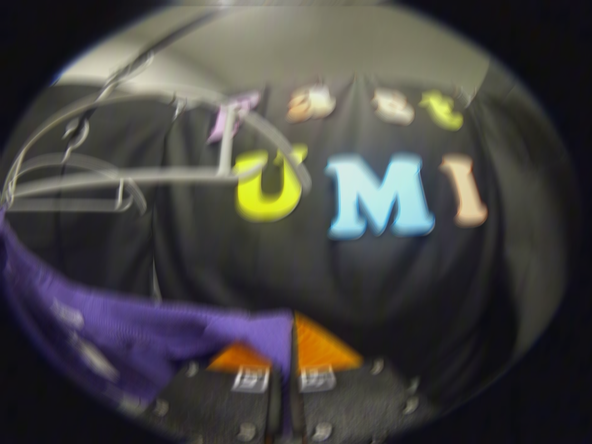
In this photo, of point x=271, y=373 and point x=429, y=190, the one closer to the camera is point x=271, y=373.
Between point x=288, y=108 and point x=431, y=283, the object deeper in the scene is point x=288, y=108.
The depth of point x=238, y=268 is 635 millimeters.
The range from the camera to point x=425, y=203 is 540 millimeters.
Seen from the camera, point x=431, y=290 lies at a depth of 477 millimeters.
